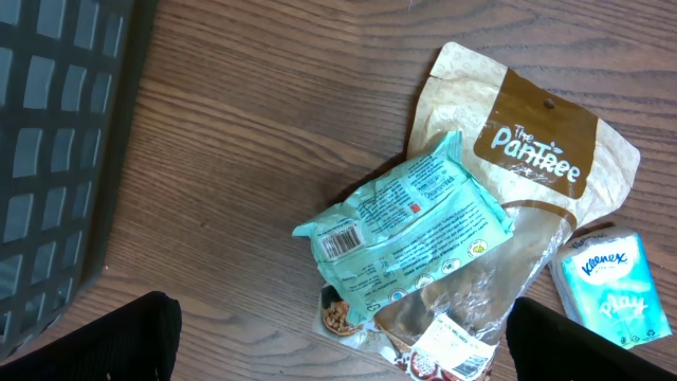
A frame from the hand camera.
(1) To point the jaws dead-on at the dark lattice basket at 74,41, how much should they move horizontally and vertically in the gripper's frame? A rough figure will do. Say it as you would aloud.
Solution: fourteen centimetres to the left; six centimetres up
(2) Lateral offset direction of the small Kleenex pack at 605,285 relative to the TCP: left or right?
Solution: right
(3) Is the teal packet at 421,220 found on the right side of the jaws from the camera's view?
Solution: yes
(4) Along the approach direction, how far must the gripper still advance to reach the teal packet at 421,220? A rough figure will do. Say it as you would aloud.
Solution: eleven centimetres
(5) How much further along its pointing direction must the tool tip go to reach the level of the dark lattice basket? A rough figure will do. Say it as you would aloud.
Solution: thirteen centimetres
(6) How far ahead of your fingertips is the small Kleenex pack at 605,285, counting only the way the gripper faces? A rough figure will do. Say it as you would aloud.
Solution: ten centimetres
